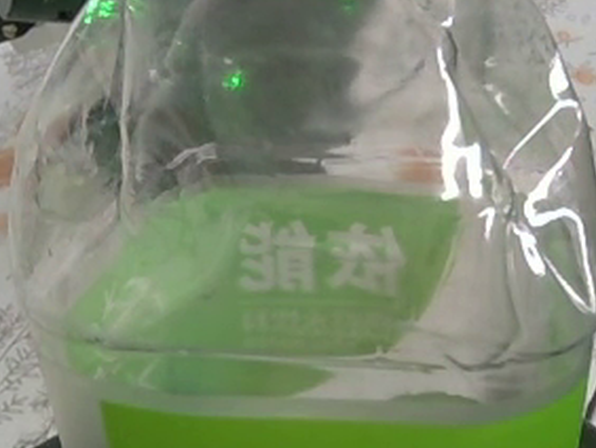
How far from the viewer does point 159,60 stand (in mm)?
80

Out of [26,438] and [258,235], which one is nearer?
[258,235]

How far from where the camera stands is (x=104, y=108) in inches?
3.21

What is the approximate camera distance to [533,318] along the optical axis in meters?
0.076

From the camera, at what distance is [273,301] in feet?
0.237

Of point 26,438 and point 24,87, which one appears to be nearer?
point 26,438

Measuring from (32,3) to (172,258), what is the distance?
182 mm

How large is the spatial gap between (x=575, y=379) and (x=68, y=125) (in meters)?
0.056

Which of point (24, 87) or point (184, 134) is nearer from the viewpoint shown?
point (184, 134)

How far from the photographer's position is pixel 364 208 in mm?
73

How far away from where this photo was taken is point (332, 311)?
0.237 ft

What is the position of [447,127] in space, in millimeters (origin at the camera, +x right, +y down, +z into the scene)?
(14, -9, 76)

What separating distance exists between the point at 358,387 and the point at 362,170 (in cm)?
1.9

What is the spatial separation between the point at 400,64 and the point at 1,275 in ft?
1.440

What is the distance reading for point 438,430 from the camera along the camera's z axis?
0.240 feet

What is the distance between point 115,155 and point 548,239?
4.2 centimetres

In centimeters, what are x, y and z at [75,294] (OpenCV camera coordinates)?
(-2.1, 0.7, 7.8)

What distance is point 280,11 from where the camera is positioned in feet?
0.254

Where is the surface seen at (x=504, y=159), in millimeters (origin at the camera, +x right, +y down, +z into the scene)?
(19, -6, 77)

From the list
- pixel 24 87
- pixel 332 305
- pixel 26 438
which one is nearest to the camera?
pixel 332 305

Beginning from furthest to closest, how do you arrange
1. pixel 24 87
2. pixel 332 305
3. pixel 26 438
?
1. pixel 24 87
2. pixel 26 438
3. pixel 332 305

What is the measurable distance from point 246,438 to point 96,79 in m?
0.038

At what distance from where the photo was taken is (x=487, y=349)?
0.074 meters
